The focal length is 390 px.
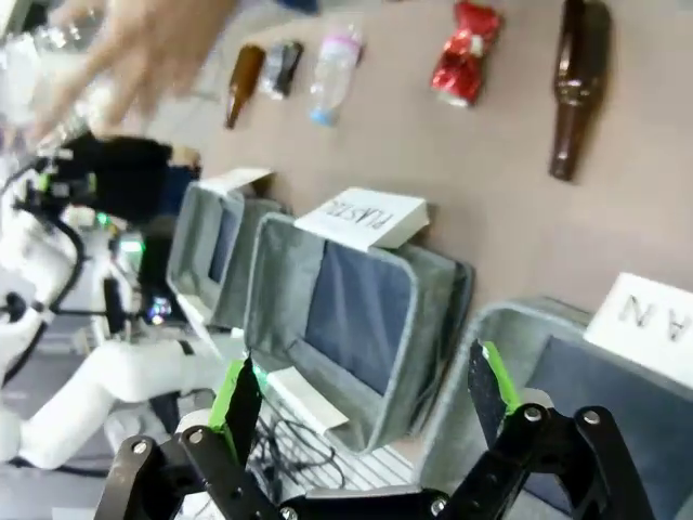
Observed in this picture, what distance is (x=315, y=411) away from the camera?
1.513 feet

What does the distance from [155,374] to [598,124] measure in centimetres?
83.2

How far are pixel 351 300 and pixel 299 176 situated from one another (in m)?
0.241

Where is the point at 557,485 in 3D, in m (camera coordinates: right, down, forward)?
(0.212, 0.218, 0.316)

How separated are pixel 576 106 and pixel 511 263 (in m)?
0.171

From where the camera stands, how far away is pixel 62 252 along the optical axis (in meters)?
0.690

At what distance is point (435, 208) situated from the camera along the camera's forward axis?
1.486 ft

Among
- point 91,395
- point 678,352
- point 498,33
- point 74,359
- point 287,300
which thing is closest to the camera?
point 678,352

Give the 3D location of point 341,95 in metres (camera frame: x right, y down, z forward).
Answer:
(-0.007, -0.265, 0.570)

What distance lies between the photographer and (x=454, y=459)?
1.208 feet

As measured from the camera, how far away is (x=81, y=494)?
2219 mm

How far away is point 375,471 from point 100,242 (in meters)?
1.534

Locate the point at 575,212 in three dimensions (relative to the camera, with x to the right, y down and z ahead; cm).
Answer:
(22.1, -5.4, 33.5)

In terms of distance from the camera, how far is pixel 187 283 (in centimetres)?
80.1

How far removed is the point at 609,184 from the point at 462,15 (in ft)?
0.816

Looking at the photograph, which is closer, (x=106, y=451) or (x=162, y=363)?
(x=162, y=363)

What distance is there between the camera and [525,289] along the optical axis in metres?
0.370

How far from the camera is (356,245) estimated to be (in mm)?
396

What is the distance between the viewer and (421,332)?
14.32 inches

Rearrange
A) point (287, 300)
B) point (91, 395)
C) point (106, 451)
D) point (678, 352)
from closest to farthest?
1. point (678, 352)
2. point (287, 300)
3. point (91, 395)
4. point (106, 451)

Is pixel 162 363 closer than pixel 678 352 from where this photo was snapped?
No

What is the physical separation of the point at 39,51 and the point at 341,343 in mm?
4948

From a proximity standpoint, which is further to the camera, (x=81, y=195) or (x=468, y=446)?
(x=81, y=195)
